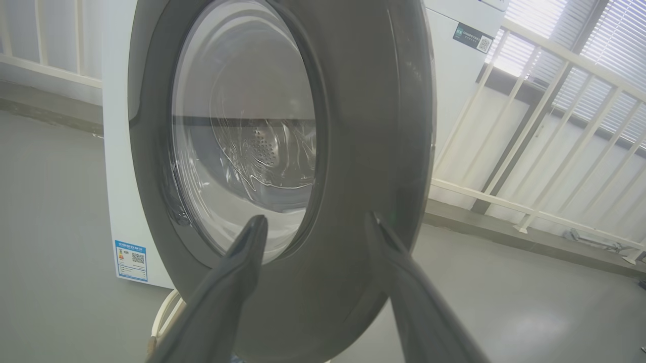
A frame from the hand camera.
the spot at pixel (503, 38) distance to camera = 1.18 meters
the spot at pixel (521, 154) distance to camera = 1.46 meters
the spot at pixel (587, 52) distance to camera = 1.27 meters
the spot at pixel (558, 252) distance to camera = 1.55 meters
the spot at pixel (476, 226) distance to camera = 1.50 meters
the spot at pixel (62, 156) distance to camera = 0.96 meters
